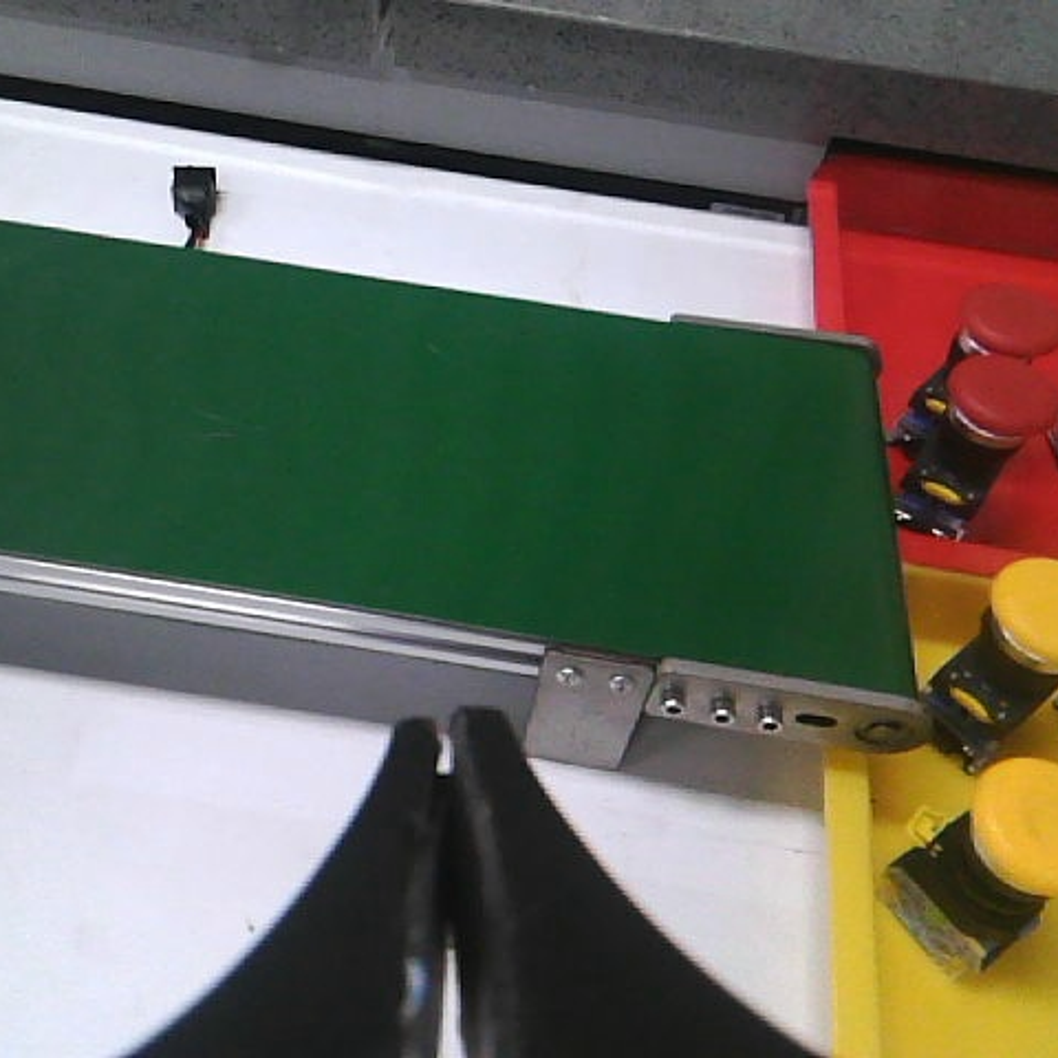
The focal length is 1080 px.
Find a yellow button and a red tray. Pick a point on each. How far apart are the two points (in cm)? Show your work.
Yellow button: pixel (1045, 832), depth ≈ 28.1 cm
Red tray: pixel (907, 232), depth ≈ 55.2 cm
Offset in the image plane ≈ 23.5 cm
Depth offset = 55.2 - 28.1 = 27.1 cm
Distance = sqrt(offset in the image plane^2 + depth offset^2) = sqrt(23.5^2 + 27.1^2) = 35.9 cm
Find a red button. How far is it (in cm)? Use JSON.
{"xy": [1010, 320], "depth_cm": 40.7}
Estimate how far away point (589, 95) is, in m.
0.523
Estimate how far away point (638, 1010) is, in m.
0.064
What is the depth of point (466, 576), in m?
0.332
